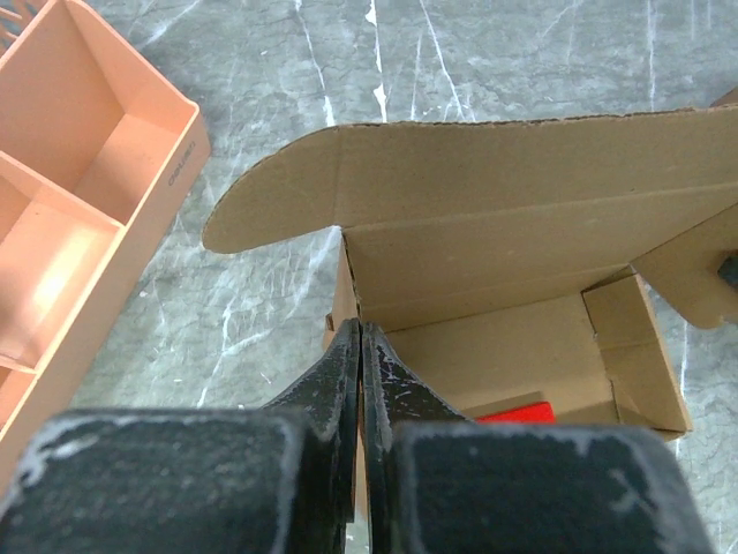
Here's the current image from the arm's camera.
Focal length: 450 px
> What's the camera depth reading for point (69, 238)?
24.2 centimeters
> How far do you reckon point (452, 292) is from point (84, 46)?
23.3 centimeters
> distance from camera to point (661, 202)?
16.6 centimeters
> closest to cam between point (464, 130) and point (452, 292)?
Point (464, 130)
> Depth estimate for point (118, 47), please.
23.3 centimeters
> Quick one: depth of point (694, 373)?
30.5 centimeters
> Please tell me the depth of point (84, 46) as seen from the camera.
23.7 centimeters
